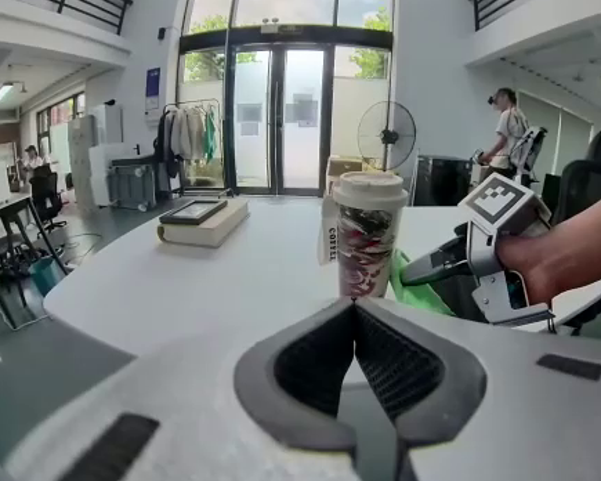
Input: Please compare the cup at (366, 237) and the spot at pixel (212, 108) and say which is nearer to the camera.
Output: the cup at (366, 237)
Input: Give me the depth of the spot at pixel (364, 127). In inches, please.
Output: 100.6 in
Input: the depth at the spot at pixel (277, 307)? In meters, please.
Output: 0.317 m
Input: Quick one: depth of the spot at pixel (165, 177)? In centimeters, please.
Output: 322.8 cm
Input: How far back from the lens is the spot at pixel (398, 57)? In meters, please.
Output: 2.011 m
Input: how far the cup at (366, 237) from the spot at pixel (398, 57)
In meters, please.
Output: 3.388 m
